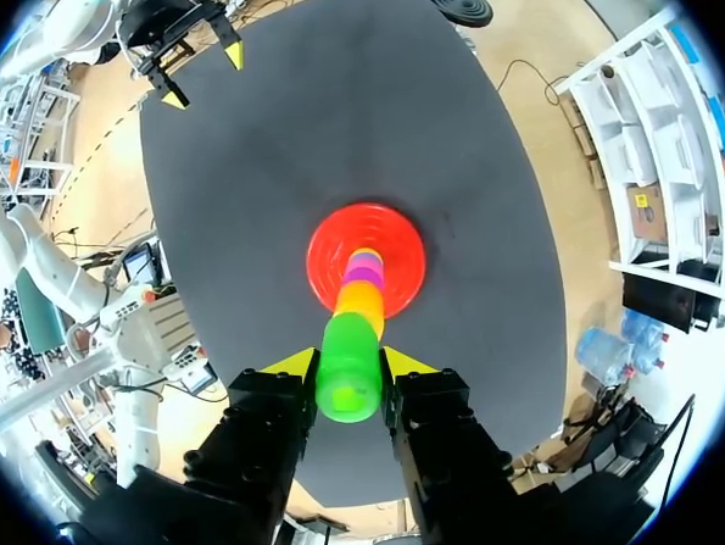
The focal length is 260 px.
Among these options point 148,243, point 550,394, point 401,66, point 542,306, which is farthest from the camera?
point 148,243

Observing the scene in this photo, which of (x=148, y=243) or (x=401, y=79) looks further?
(x=148, y=243)

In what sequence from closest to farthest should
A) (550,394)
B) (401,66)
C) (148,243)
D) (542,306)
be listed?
(401,66), (542,306), (550,394), (148,243)

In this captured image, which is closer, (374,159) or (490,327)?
(374,159)

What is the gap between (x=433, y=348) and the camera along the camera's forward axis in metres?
0.396

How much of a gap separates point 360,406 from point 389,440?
0.437 meters

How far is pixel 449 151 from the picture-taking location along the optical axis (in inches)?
13.52

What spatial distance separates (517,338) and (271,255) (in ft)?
1.441

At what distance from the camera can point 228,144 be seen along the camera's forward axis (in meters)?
0.355

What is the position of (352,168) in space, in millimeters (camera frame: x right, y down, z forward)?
(-14, -151, 356)

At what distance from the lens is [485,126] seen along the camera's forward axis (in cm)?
33.1

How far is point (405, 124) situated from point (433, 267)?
8.71 inches

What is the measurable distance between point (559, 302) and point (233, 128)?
0.659 meters

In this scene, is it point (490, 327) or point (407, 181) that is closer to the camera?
point (407, 181)

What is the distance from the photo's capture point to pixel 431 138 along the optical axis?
0.342m

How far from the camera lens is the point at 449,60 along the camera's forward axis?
31.1 cm

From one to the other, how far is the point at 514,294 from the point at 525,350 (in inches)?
4.64

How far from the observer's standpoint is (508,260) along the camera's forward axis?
366 mm

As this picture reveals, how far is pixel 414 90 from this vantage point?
328mm

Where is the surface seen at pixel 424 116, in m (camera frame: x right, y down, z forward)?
(0.097, -0.238, 0.335)

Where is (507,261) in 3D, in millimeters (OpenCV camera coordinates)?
(232, -15, 367)

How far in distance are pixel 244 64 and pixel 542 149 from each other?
4.602ft

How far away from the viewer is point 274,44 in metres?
0.316
